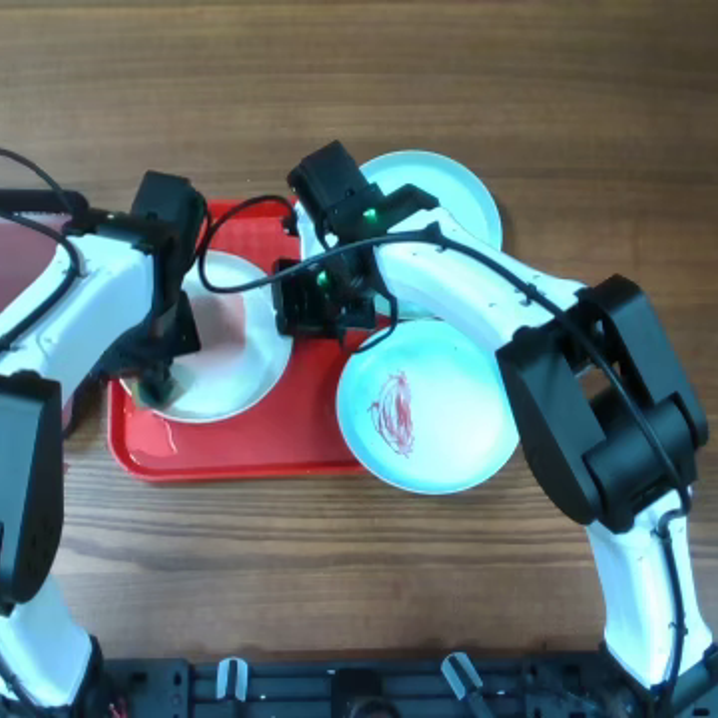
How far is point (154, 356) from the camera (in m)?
0.813
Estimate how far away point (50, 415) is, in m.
0.471
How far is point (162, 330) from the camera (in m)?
0.755
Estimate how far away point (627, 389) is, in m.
0.549
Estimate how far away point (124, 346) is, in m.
0.781
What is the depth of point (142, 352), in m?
0.790
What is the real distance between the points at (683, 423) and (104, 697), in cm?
48.4
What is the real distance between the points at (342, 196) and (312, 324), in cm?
13.6
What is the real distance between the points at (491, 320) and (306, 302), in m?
0.305
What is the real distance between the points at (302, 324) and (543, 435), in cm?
34.4
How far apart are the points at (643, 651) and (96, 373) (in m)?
0.494
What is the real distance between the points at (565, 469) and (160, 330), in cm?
36.4
